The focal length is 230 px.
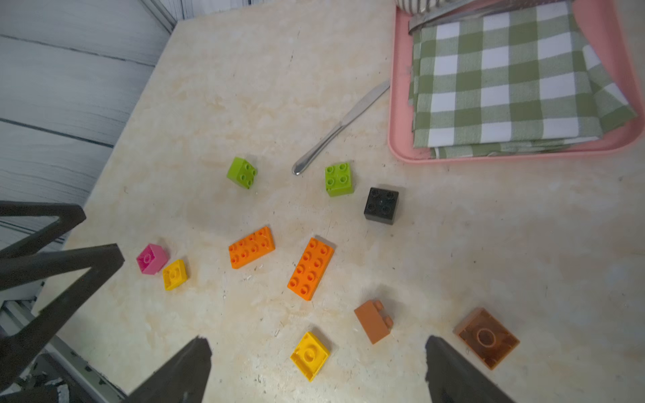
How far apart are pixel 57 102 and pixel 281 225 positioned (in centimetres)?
55.0

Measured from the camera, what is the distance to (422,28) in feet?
0.973

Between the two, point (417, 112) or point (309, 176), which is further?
point (309, 176)

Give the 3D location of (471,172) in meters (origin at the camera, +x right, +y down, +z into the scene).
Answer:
(0.164, -0.041, 0.242)

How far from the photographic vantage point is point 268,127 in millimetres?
366

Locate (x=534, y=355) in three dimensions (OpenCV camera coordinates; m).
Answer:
(0.179, 0.109, 0.186)

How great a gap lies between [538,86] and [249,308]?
38.9cm

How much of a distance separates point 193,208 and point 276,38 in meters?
0.329

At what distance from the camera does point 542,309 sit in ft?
0.633

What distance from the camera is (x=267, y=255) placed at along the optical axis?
299 mm

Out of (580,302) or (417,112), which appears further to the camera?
(417,112)

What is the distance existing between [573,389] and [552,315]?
0.050 metres

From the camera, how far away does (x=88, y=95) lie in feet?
1.617

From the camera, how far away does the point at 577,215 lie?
0.203 m

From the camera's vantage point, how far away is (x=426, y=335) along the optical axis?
0.706ft

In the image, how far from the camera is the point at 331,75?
0.353m

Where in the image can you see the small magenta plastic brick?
(152,259)

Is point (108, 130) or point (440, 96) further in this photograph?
point (108, 130)
